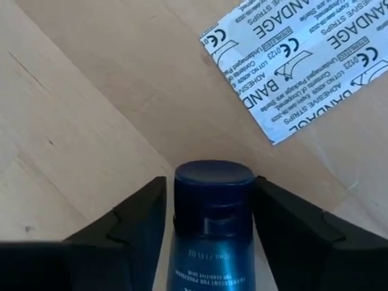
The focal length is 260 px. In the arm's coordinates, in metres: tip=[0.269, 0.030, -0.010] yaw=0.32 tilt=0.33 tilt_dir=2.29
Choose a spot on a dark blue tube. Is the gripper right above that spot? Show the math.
Dark blue tube: at (212, 218)
Going straight down, the gripper lands at: (212, 188)
Gap right in the image ≈ 0.001 m
Gap up in the image ≈ -0.006 m
Image right, in the arm's axes = (cos(yaw), sin(yaw)) = (cos(0.32), sin(0.32)) = (0.949, 0.315)
Image up, in the arm's axes = (-sin(yaw), cos(yaw)) = (-0.315, 0.949)
Move = gap right * image right + gap up * image up = 0.001 * (0.949, 0.315) + (-0.006) * (-0.315, 0.949) = (0.003, -0.005) m
Goal = tip + move = (0.269, 0.030) + (0.003, -0.005) = (0.272, 0.025) m
Distance to move = sqrt(0.003^2 + (-0.005)^2) = 0.006 m
Lined up (within 0.02 m)? 0.006 < 0.02, so yes
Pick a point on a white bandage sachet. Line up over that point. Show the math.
White bandage sachet: at (310, 57)
Going straight down, the gripper lands at: (212, 188)
Gap right in the image ≈ 0.039 m
Gap up in the image ≈ 0.054 m
Image right, in the arm's axes = (cos(yaw), sin(yaw)) = (cos(0.32), sin(0.32)) = (0.949, 0.315)
Image up, in the arm's axes = (-sin(yaw), cos(yaw)) = (-0.315, 0.949)
Move = gap right * image right + gap up * image up = 0.039 * (0.949, 0.315) + 0.054 * (-0.315, 0.949) = (0.020, 0.064) m
Goal = tip + move = (0.269, 0.030) + (0.020, 0.064) = (0.289, 0.094) m
Distance to move = sqrt(0.020^2 + 0.064^2) = 0.067 m
Lined up to begin with (within 0.02 m)? 0.067 >= 0.02, so no
